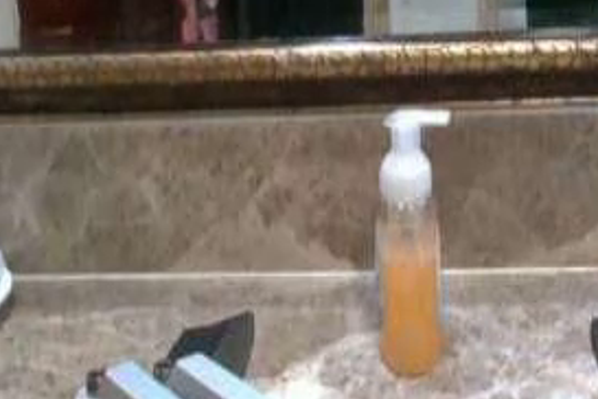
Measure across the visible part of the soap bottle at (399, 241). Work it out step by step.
True size ≈ 4.4 cm
Edge pixels: (375, 241), (439, 243)
Apparent size = √((439 − 375)² + (243 − 241)²) = 64 px
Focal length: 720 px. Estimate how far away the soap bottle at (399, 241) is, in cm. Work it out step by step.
Distance from the camera = focal length × true size / apparent size = 720 × 4.4 / 64 = 49.5 cm
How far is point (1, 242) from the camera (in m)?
0.620
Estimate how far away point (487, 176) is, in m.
0.589
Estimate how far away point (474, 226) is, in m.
0.598
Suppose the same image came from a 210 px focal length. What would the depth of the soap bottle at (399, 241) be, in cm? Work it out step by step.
Distance from the camera = focal length × true size / apparent size = 210 × 4.4 / 64 = 14.4 cm
